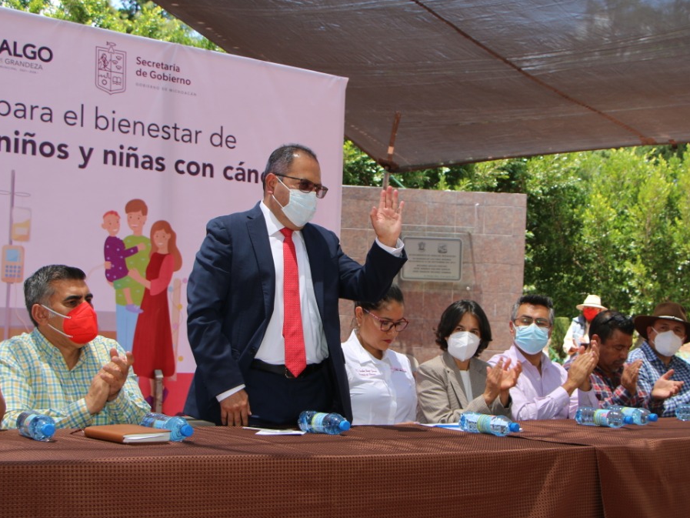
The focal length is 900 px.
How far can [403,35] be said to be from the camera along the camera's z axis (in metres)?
4.82

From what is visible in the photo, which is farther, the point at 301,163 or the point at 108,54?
the point at 108,54

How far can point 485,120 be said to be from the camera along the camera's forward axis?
599 cm

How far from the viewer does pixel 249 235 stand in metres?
3.05

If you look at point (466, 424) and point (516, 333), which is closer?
point (466, 424)

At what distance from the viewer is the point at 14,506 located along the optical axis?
66.3 inches

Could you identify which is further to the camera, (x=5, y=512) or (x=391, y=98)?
(x=391, y=98)

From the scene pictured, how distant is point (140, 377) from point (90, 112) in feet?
3.65

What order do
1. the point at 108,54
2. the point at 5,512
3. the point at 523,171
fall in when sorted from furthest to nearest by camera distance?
the point at 523,171
the point at 108,54
the point at 5,512

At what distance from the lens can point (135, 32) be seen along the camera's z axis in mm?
16367

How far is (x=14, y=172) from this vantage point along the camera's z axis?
3.48m

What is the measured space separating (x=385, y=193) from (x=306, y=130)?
1322 millimetres

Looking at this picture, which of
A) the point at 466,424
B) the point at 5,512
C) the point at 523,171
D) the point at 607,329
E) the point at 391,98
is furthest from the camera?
the point at 523,171

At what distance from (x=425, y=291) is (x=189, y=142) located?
135 inches

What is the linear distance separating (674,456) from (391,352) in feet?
5.53

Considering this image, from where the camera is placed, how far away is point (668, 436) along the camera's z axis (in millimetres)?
2798

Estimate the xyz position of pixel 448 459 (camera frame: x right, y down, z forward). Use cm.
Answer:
(26, 50, 224)

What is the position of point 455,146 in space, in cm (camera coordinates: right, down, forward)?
(80, -82, 652)

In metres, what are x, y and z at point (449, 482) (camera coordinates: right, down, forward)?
(0.26, 0.56, 2.23)

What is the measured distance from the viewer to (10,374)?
9.36 feet

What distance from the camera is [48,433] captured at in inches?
84.6

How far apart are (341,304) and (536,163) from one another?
26.2ft

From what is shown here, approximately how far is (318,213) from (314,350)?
4.09 feet
